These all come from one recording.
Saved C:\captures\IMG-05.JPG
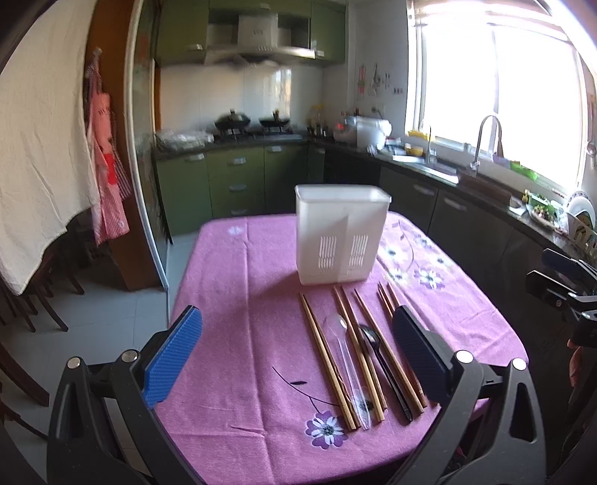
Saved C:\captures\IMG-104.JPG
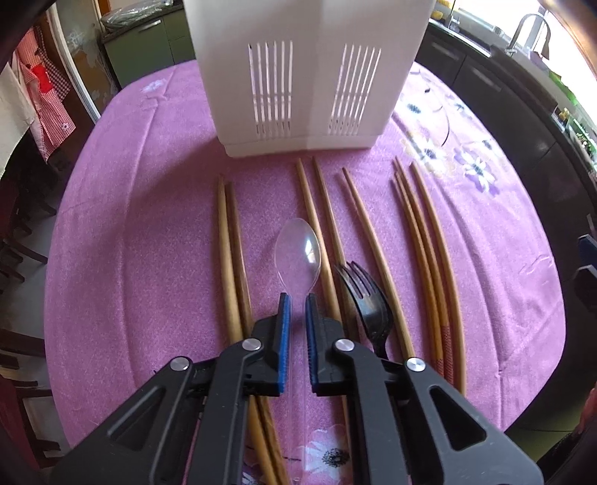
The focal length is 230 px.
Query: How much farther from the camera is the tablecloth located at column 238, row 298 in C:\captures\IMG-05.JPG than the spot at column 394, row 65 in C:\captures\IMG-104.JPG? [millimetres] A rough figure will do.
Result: 261 mm.
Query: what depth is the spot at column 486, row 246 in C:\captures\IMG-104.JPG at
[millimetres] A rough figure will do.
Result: 154 mm.
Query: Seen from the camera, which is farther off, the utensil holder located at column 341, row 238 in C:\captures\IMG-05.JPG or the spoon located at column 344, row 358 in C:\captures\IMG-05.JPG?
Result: The utensil holder.
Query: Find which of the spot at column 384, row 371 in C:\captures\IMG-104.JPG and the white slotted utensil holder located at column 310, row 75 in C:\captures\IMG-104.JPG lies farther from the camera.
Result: The white slotted utensil holder located at column 310, row 75 in C:\captures\IMG-104.JPG.
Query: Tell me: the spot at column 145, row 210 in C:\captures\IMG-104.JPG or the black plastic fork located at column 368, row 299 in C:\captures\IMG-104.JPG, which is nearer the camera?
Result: The black plastic fork located at column 368, row 299 in C:\captures\IMG-104.JPG.
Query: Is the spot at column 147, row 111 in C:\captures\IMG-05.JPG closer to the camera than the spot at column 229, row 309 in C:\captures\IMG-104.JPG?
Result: No.
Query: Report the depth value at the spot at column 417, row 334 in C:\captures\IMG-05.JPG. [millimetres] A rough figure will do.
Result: 82 mm.
